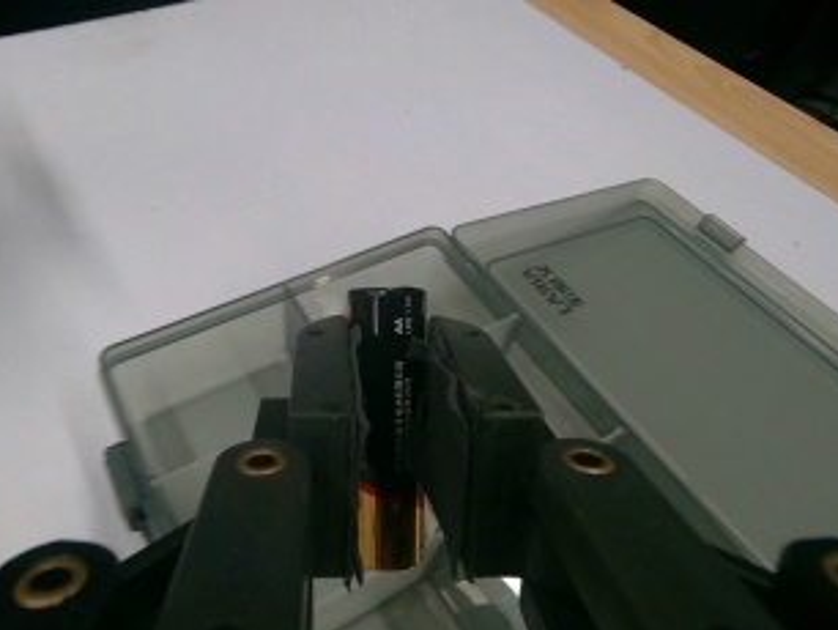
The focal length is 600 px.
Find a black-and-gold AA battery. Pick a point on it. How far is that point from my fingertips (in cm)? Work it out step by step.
Where the fingertips would meet: at (383, 363), depth ≈ 11.2 cm
Black-and-gold AA battery: at (387, 308), depth ≈ 10.2 cm
Ahead = object depth − fingertip depth = 10.2 − 11.2 = -1.0 cm
Right of the fingertips ≈ 0.0 cm
Down from the fingertips ≈ -1.0 cm
Straight-line distance = √(ahead² + right² + down²) = √((-1.0)² + 0.0² + (-1.0)²) = 1.4 cm
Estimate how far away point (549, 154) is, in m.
0.320
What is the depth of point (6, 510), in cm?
19.6
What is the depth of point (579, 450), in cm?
7.0
